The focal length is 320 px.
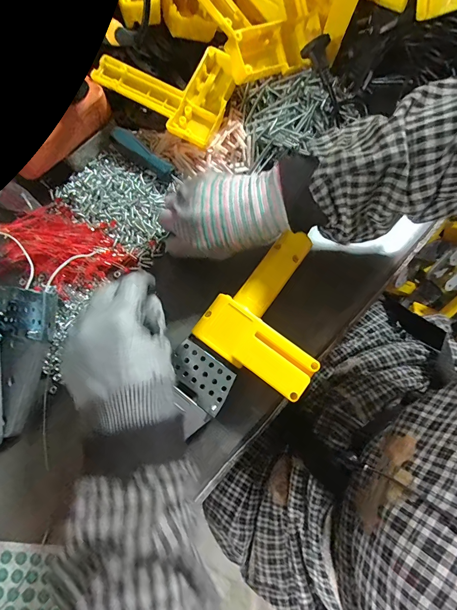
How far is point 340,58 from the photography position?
1.403 feet

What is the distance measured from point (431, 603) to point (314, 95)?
0.47 meters

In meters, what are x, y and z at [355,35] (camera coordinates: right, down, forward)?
(0.159, -0.336, 0.404)

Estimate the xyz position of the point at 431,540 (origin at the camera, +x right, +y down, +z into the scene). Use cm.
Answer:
(11.1, 12.8, 17.6)

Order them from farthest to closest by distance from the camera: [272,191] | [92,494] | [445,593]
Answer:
1. [272,191]
2. [92,494]
3. [445,593]

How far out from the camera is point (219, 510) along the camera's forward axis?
41.8cm

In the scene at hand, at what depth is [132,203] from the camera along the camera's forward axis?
1.217ft

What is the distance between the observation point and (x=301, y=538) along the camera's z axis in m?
0.37

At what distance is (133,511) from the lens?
7.30 inches

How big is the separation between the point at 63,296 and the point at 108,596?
25.5cm

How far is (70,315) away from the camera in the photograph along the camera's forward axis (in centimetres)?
33.2

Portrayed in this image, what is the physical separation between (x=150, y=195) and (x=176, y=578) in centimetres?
34.8

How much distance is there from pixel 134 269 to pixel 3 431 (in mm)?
196

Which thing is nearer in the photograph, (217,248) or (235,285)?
(217,248)

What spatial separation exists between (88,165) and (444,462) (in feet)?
1.49

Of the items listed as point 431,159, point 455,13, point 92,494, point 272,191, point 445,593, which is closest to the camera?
point 445,593

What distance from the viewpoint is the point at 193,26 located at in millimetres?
383

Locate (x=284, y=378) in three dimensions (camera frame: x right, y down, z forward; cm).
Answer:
(4.8, 6.3, 28.1)

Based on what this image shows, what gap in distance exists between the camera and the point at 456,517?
176 mm

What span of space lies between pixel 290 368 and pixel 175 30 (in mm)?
413

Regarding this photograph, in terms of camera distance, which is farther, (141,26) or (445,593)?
(141,26)

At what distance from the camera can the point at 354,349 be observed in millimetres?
478

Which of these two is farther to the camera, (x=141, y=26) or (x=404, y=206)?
(x=141, y=26)
